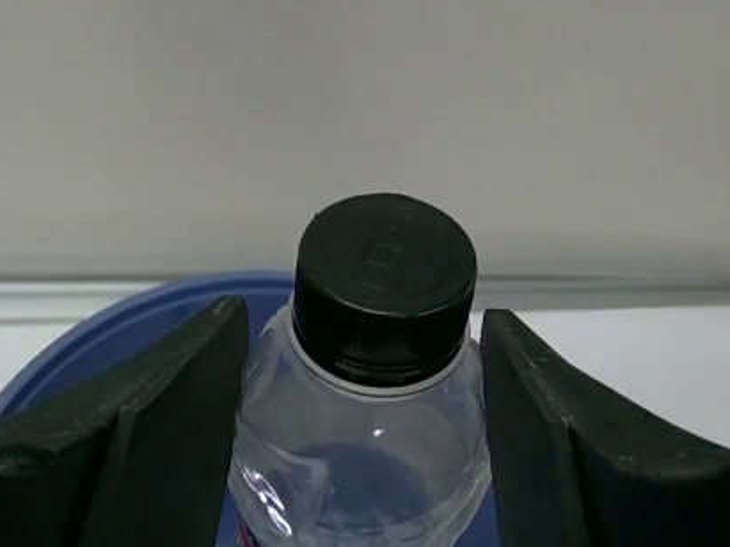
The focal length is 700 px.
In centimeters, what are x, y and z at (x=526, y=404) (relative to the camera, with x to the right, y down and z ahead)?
(2.2, 1.8, 9.6)

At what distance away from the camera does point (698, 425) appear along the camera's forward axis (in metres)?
0.684

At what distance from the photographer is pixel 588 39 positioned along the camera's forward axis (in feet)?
1.695

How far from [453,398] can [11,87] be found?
1.442 ft

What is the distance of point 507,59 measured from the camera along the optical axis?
0.521m

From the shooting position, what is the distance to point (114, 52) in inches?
18.50

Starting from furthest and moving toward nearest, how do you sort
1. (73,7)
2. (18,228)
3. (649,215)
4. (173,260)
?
(649,215) → (173,260) → (18,228) → (73,7)

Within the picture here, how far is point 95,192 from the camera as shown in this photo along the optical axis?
0.569 metres

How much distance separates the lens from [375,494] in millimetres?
165

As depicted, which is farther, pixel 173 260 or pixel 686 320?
pixel 686 320

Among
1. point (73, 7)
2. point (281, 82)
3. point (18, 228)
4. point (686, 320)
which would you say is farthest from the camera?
point (686, 320)

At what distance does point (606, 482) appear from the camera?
0.062 meters

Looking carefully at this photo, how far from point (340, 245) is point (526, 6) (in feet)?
1.318

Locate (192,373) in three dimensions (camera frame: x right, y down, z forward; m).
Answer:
(-0.027, 0.016, 0.111)

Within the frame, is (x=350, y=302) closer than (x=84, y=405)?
No

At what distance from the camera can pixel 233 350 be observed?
13.9cm

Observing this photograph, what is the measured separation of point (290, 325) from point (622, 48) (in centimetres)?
46.6

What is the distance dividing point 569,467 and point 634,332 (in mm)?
722

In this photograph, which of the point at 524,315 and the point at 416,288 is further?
the point at 524,315

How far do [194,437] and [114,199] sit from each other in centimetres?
50.7

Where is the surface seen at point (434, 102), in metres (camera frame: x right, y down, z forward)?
(0.055, -0.136, 0.545)

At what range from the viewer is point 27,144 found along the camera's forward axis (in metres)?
0.521

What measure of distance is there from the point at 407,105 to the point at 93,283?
0.329m
